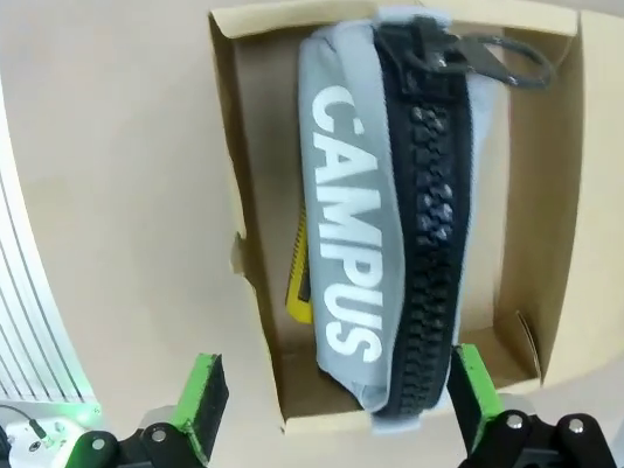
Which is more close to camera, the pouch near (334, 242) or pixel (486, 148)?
pouch near (334, 242)

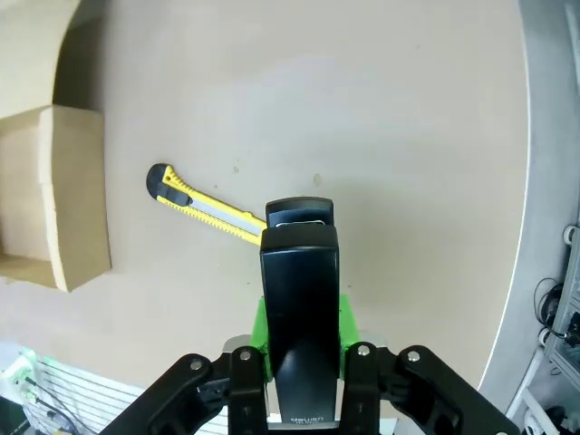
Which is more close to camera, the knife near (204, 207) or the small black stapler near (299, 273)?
small black stapler

